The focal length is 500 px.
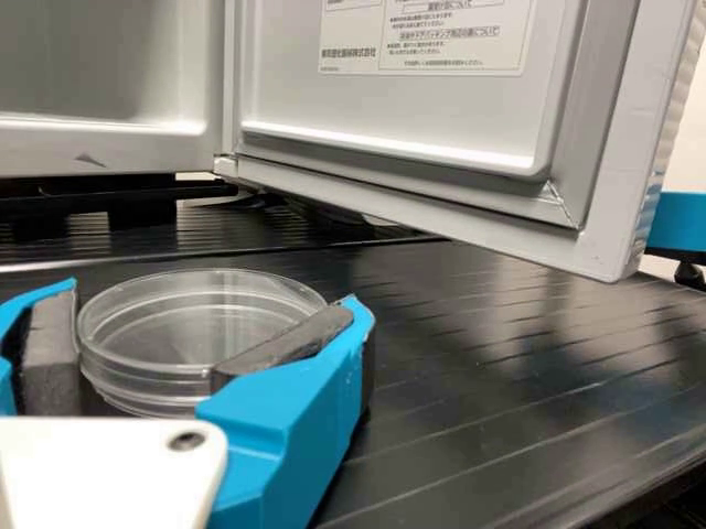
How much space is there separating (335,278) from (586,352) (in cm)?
14.2

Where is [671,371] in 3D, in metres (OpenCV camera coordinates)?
(0.141, 0.049, 0.219)

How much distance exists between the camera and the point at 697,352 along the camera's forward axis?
0.797ft

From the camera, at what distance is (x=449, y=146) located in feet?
0.847

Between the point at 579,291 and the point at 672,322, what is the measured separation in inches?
2.16

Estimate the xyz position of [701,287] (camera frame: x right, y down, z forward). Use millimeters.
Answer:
(290, 21, 411)

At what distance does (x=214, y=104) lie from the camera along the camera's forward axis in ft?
1.392

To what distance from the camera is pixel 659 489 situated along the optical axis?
14.9 cm

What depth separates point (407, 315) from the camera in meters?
0.255

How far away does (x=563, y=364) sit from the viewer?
21.7 centimetres

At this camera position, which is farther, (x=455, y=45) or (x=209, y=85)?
(x=209, y=85)

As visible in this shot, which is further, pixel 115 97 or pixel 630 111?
pixel 115 97

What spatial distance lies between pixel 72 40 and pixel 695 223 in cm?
60.2

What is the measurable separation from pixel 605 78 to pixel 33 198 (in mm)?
330

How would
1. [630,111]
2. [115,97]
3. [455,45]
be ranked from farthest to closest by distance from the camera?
1. [115,97]
2. [455,45]
3. [630,111]

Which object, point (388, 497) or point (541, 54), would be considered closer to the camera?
point (388, 497)

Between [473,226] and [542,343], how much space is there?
0.065m

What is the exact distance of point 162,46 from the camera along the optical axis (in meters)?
0.440

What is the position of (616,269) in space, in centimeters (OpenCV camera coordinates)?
(11.0, 0.3, 20.5)

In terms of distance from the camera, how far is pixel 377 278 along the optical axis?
1.019ft

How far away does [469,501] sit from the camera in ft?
0.441

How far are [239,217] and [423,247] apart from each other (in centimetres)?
16.7

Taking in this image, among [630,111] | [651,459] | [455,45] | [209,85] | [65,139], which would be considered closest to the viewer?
[651,459]
